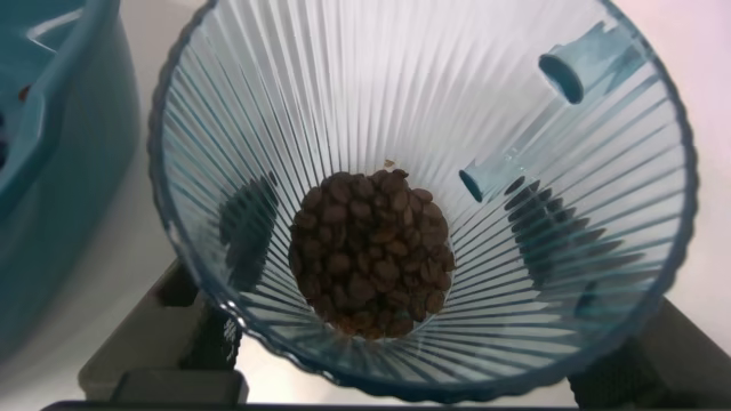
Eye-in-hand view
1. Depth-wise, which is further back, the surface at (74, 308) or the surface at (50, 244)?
The surface at (74, 308)
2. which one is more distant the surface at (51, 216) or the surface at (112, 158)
The surface at (112, 158)
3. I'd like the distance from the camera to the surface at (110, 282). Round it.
15 centimetres
